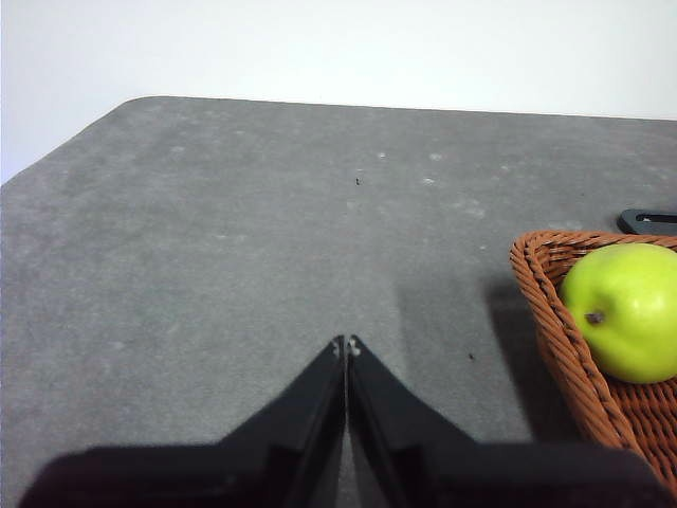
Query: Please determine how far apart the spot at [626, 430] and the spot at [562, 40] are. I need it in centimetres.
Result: My estimate is 65.1 cm.
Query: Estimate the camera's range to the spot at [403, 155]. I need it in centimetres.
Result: 58.0 cm, roughly.
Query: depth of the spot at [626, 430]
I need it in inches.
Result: That's 7.3 in.
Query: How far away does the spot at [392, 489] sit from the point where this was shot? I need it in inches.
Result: Its depth is about 2.9 in.
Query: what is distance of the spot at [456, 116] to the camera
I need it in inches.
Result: Around 28.0 in.
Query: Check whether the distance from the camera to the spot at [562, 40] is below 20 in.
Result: no
